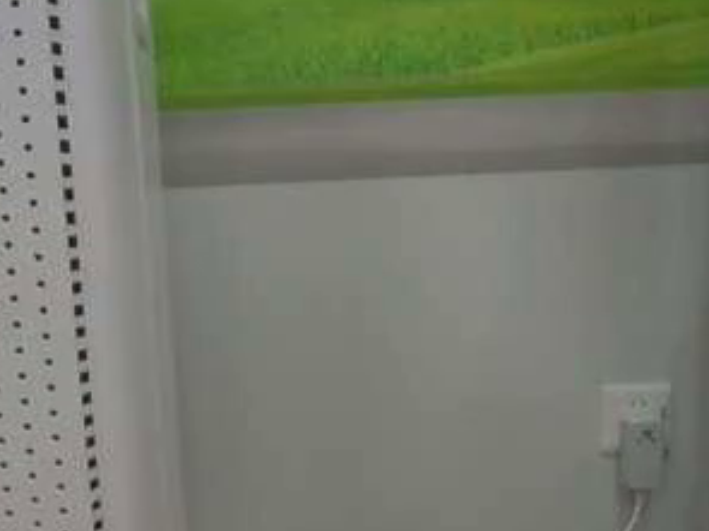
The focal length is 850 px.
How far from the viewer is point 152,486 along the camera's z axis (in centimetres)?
49.1

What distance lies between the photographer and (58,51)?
1.408ft

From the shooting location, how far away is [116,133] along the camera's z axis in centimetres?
44.3

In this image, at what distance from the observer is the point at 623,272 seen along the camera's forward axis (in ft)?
2.94

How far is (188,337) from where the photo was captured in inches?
33.77

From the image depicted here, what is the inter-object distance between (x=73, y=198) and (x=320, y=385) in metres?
0.49

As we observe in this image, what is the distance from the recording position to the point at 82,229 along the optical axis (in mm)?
432

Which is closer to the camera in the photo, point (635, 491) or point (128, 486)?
point (128, 486)

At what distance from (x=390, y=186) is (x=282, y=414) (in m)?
0.26

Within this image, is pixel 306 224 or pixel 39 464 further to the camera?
pixel 306 224

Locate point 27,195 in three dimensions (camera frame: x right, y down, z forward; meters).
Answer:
(-0.166, -0.035, 0.420)

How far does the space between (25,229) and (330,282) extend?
0.47 meters

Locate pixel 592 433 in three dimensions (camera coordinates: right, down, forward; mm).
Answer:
(253, 182, 907)

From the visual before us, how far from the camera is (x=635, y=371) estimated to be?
2.973 feet

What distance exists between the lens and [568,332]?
0.90 m

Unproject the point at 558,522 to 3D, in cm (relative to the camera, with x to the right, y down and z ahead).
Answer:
(22.2, 28.2, 91.3)

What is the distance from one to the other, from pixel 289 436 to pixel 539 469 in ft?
0.89

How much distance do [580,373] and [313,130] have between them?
375 millimetres

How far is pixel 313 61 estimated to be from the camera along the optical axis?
2.779 ft

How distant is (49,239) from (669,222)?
0.67 metres
